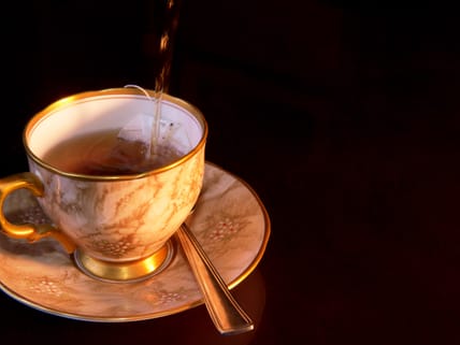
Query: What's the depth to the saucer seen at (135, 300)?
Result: 396 millimetres
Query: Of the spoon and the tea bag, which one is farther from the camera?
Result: the tea bag
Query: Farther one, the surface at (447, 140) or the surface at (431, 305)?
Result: the surface at (447, 140)
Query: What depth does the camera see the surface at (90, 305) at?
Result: 390 millimetres
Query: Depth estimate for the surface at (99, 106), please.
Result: 445 millimetres
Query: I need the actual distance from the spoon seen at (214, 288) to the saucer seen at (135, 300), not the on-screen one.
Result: 37 millimetres
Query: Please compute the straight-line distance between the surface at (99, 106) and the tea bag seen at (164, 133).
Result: 36 millimetres
